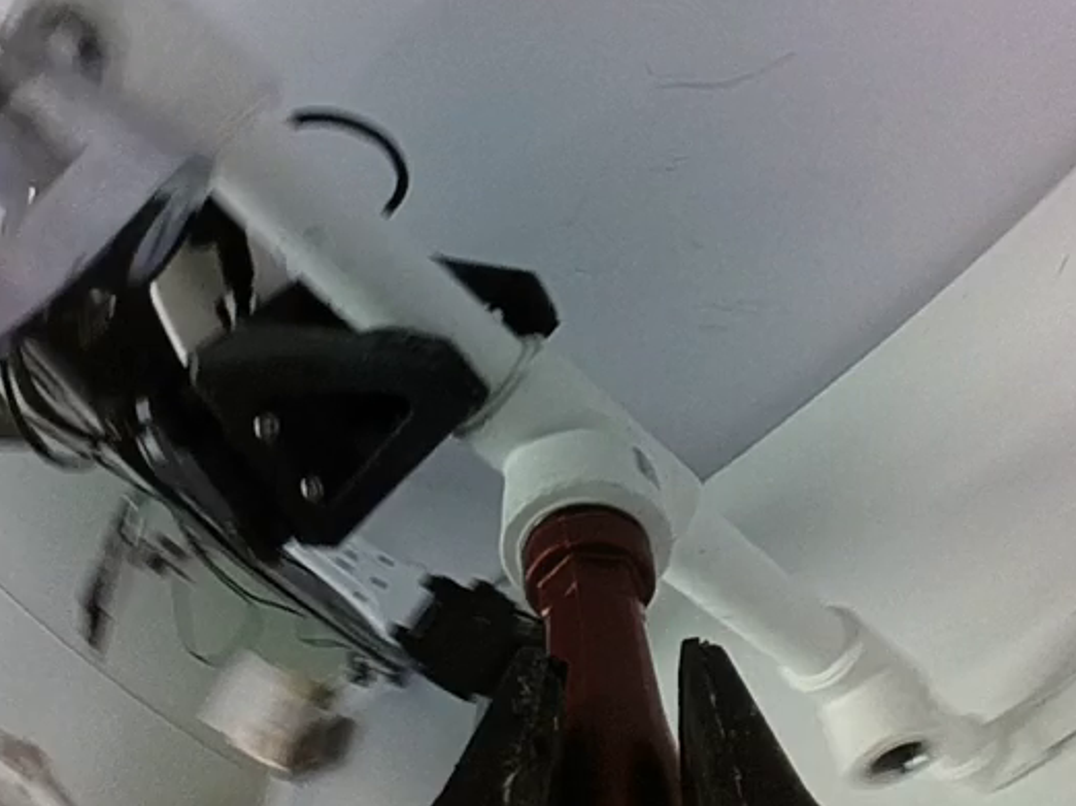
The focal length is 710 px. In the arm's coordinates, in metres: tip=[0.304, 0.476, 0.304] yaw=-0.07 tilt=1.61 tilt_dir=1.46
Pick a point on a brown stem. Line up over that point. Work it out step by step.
Brown stem: pixel (592, 619)
Spot straight below the gripper: (640, 680)
Error right in the picture ~ -0.009 m
Error up in the picture ~ 0.017 m
Picture right, in the arm's axes = (cos(yaw), sin(yaw)) = (cos(-0.07), sin(-0.07)) = (0.998, -0.070)
Picture up, in the arm's axes = (-sin(yaw), cos(yaw)) = (0.070, 0.998)
Move = error right * picture right + error up * picture up = -0.009 * (0.998, -0.070) + 0.017 * (0.070, 0.998) = (-0.008, 0.018) m
Goal = tip + move = (0.304, 0.476) + (-0.008, 0.018) = (0.296, 0.494) m
Distance to move = sqrt((-0.008)**2 + 0.018**2) = 0.01970 m
Already lined up (within 0.02 m)? 0.01970 < 0.02, so yes
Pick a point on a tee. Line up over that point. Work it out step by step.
Tee: pixel (584, 489)
Spot straight below the gripper: (640, 680)
Error right in the picture ~ -0.010 m
Error up in the picture ~ 0.051 m
Picture right, in the arm's axes = (cos(yaw), sin(yaw)) = (cos(-0.07), sin(-0.07)) = (0.998, -0.070)
Picture up, in the arm's axes = (-sin(yaw), cos(yaw)) = (0.070, 0.998)
Move = error right * picture right + error up * picture up = -0.010 * (0.998, -0.070) + 0.051 * (0.070, 0.998) = (-0.006, 0.052) m
Goal = tip + move = (0.304, 0.476) + (-0.006, 0.052) = (0.298, 0.528) m
Distance to move = sqrt((-0.006)**2 + 0.052**2) = 0.052 m
Already lined up (within 0.02 m)? 0.052 >= 0.02, so no
